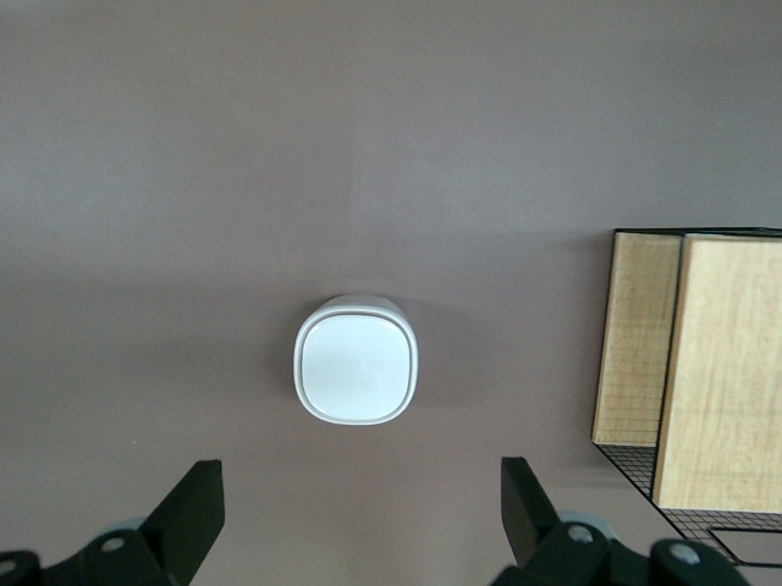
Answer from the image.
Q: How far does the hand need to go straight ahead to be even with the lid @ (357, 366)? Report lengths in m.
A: around 0.340 metres
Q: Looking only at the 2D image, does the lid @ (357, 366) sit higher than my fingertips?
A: yes
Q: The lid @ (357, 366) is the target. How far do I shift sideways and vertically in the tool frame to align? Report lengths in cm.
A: left by 3.4 centimetres; down by 6.8 centimetres
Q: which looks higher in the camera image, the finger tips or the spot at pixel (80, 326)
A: the spot at pixel (80, 326)
